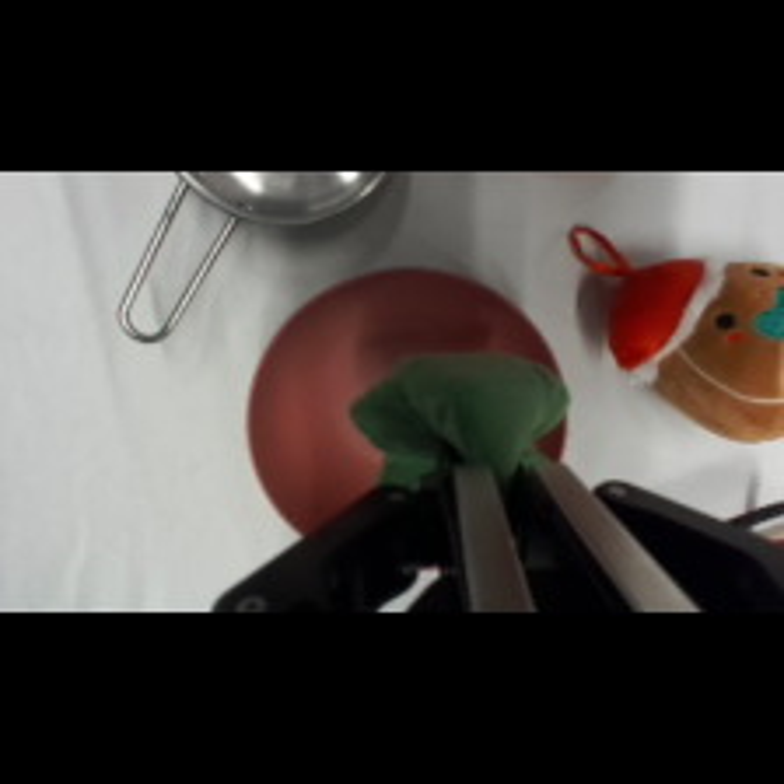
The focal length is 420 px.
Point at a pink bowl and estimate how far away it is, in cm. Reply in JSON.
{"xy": [323, 411], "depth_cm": 27.1}
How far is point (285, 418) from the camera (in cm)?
25.0
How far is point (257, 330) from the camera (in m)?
0.272
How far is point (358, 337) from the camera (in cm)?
26.2
